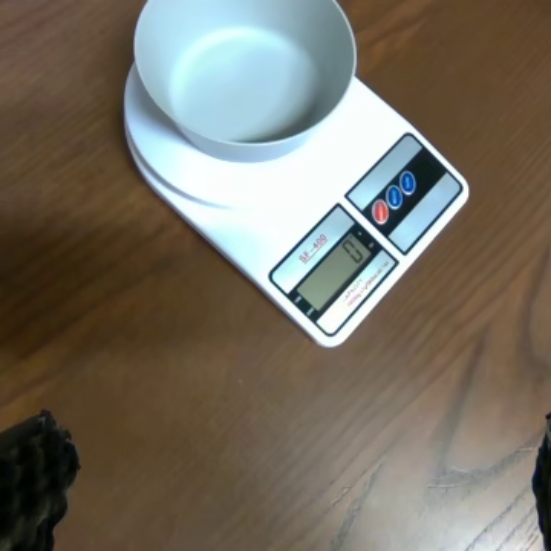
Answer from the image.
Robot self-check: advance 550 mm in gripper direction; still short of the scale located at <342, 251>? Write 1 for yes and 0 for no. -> 0
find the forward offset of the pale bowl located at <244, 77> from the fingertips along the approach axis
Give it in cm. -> Approx. 26.8 cm.
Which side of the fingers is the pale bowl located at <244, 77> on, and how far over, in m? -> 0.041 m to the left or so.
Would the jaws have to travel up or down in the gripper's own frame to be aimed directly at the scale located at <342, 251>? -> It's down.
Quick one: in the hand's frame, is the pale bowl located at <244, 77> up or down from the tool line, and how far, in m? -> Go 0.047 m up.
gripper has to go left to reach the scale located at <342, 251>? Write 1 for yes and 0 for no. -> 0
